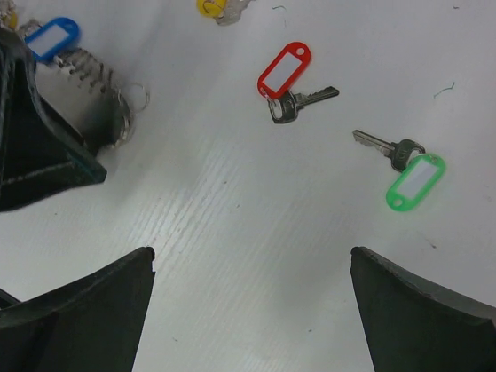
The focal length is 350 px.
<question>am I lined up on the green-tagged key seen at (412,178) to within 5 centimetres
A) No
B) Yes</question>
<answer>A</answer>
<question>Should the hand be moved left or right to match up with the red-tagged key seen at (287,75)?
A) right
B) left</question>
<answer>A</answer>
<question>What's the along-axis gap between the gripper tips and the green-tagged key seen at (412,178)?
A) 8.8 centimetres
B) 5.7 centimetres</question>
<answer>A</answer>
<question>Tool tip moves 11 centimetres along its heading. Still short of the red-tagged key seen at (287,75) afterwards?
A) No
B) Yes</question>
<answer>B</answer>
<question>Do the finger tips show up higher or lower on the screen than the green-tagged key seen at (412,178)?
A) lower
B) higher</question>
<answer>A</answer>
